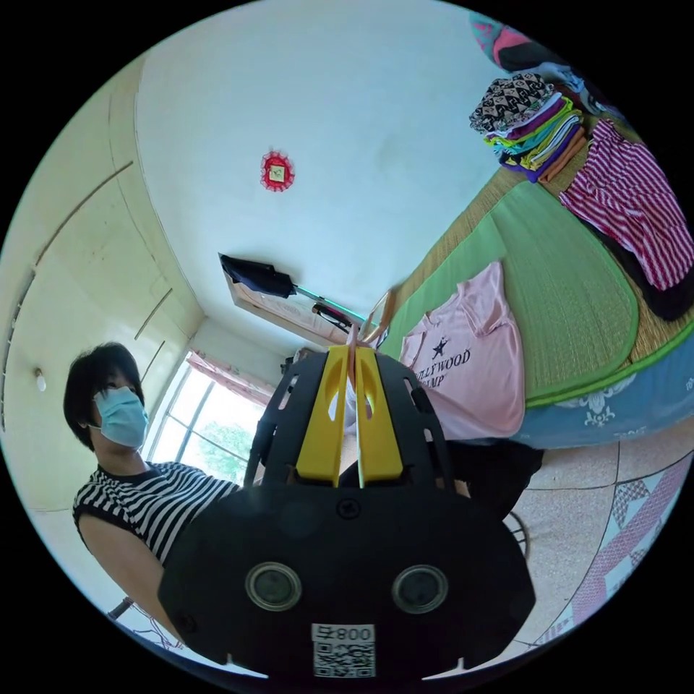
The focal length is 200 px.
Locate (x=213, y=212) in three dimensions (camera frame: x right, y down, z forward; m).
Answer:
(-1.593, -1.639, 1.692)

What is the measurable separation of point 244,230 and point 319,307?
1343 mm

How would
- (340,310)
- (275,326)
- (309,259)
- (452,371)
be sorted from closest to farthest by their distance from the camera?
(452,371) < (309,259) < (340,310) < (275,326)

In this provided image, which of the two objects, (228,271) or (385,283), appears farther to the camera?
(228,271)

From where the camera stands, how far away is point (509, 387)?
1.392 feet

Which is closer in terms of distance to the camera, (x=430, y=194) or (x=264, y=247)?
(x=430, y=194)

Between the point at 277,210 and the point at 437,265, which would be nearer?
the point at 437,265

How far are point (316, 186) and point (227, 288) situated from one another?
266.4cm

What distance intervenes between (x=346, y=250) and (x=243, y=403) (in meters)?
4.26

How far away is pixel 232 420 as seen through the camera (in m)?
4.25

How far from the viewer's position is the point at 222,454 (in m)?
3.94

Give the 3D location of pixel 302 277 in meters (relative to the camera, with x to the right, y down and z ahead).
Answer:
(-0.594, -0.936, 2.345)

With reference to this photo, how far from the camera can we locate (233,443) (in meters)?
4.09

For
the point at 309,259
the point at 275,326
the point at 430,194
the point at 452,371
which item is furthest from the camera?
the point at 275,326

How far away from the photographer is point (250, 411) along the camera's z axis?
4.41m

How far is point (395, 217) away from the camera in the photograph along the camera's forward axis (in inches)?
52.91

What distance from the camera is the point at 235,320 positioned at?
13.865 ft

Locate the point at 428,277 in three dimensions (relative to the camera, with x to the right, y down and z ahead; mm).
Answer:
(551, -542, 1334)

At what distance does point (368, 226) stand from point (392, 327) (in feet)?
2.88

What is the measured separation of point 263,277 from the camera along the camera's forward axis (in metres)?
2.31

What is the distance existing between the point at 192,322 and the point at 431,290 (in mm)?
5315

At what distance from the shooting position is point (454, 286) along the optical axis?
0.95 m

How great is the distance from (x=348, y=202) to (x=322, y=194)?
233 millimetres
